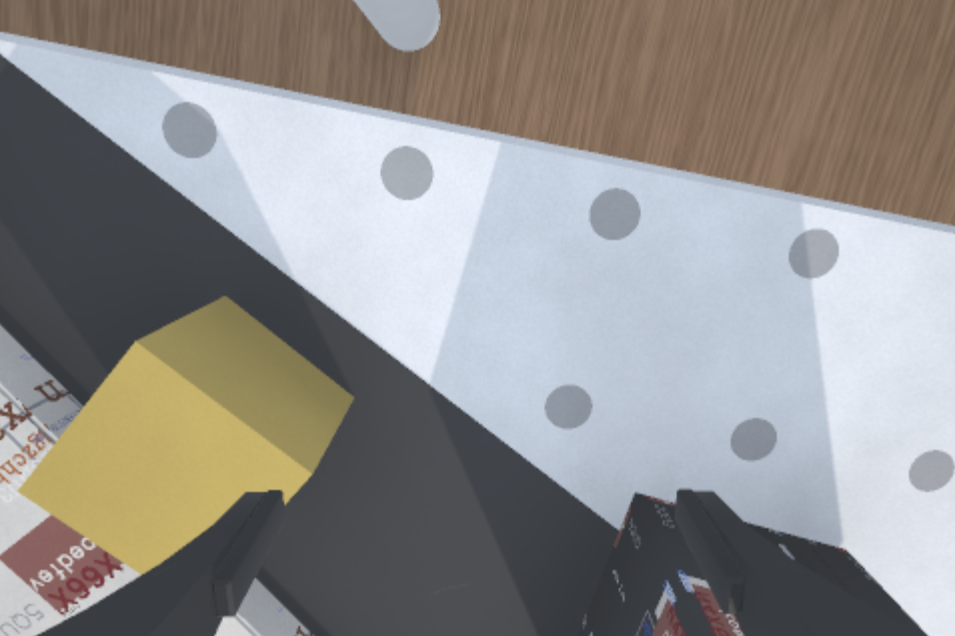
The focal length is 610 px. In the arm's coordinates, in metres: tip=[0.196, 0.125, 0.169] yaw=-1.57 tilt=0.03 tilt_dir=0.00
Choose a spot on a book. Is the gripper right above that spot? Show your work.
Book: pixel (25, 571)
Where the gripper would land: (481, 362)
Error right in the image ≈ -0.119 m
Error up in the image ≈ -0.052 m
Image right, in the arm's axes = (cos(yaw), sin(yaw)) = (cos(-1.57), sin(-1.57)) = (0.001, -1.000)
Image up, in the arm's axes = (-sin(yaw), cos(yaw)) = (1.000, 0.001)
Move = error right × image right + error up × image up = -0.119 × (0.001, -1.000) + (-0.052) × (1.000, 0.001) = (-0.052, 0.119) m
New position = tip + move = (0.196, 0.125) + (-0.052, 0.119) = (0.144, 0.244) m
Distance to move = √((-0.052)² + 0.119²) = 0.130 m
Lined up (within 0.02 m)? 0.130 ≥ 0.02, so no
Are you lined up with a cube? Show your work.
Cube: pixel (187, 435)
Where the gripper would land: (481, 362)
Error right in the image ≈ -0.059 m
Error up in the image ≈ -0.001 m
Image right, in the arm's axes = (cos(yaw), sin(yaw)) = (cos(-1.57), sin(-1.57)) = (0.001, -1.000)
Image up, in the arm's axes = (-sin(yaw), cos(yaw)) = (1.000, 0.001)
Move = error right × image right + error up × image up = -0.059 × (0.001, -1.000) + (-0.001) × (1.000, 0.001) = (-0.001, 0.059) m
New position = tip + move = (0.196, 0.125) + (-0.001, 0.059) = (0.195, 0.184) m
Distance to move = √((-0.001)² + 0.059²) = 0.059 m
Lined up (within 0.02 m)? 0.059 ≥ 0.02, so no
